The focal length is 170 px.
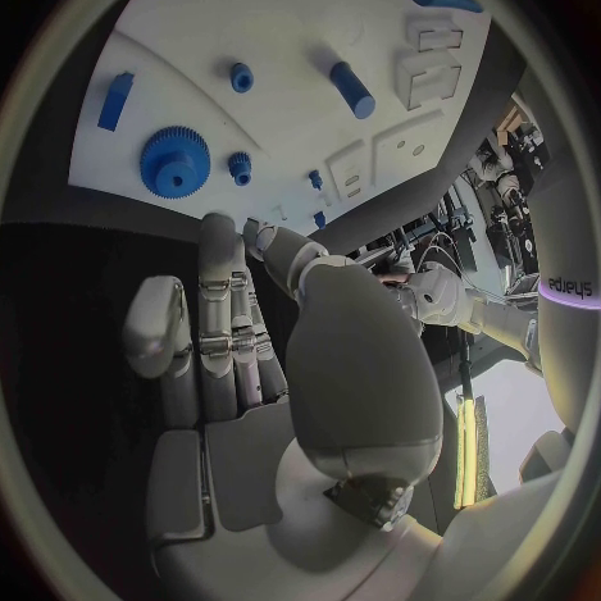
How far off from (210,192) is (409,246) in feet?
4.926

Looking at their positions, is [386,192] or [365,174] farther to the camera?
[386,192]

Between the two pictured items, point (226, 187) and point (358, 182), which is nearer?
point (226, 187)

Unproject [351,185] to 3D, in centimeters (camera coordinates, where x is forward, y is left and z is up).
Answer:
(24.2, -8.2, 14.5)

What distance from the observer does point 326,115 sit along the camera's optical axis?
4.94 inches

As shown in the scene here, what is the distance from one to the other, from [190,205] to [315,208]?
20.3cm

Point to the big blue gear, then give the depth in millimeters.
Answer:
[174,162], 91 millimeters

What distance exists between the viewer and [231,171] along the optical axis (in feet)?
0.455

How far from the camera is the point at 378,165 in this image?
0.213 metres

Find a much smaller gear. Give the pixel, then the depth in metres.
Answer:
[240,164], 0.135 metres

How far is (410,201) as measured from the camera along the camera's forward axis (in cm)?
41.0

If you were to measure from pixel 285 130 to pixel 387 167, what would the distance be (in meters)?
0.186

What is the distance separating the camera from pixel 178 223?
182 millimetres

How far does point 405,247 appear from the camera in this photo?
126.3 cm

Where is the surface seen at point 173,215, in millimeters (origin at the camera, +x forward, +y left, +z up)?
(167, 155, 84)

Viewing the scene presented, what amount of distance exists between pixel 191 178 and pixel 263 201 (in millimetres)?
116

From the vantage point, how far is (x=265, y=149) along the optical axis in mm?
139

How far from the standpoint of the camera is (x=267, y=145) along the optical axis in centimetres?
13.7

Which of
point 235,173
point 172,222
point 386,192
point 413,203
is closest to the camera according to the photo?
point 235,173
